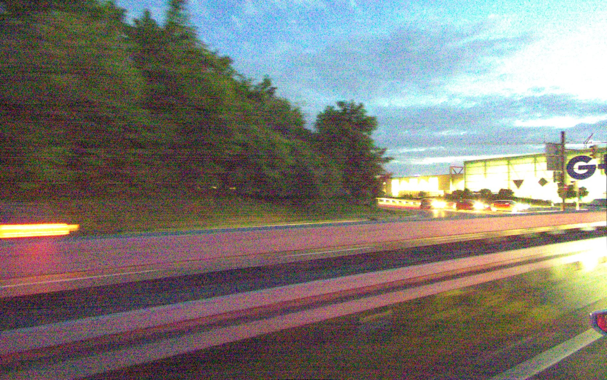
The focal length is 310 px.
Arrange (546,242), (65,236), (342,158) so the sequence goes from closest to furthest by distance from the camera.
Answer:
1. (546,242)
2. (65,236)
3. (342,158)

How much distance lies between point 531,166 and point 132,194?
85839 millimetres

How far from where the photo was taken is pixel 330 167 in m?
25.1

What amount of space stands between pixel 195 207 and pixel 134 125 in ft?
17.7

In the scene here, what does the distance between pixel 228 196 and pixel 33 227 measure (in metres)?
14.0

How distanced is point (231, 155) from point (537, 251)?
17.4 m

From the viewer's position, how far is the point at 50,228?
701cm

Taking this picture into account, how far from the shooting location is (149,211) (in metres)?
17.0

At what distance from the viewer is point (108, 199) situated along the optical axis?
16913 millimetres

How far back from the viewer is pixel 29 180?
15.0 meters

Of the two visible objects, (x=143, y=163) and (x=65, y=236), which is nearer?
(x=65, y=236)

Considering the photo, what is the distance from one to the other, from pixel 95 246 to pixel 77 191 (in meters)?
11.3

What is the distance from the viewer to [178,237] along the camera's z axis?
12.6 meters

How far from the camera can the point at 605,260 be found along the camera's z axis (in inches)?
280

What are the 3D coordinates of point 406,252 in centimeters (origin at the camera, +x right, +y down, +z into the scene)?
(270, 156, 837)

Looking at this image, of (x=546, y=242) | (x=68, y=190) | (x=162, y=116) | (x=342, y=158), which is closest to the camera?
(x=546, y=242)

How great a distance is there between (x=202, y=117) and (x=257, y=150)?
4.15 meters

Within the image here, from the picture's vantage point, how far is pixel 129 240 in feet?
38.6

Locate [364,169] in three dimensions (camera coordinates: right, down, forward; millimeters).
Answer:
(5466, -2031, 28867)

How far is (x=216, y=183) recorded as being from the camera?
1952 cm

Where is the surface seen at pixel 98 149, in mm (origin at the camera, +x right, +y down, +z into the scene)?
(-10520, -2100, 15803)

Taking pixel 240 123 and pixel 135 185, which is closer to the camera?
pixel 135 185
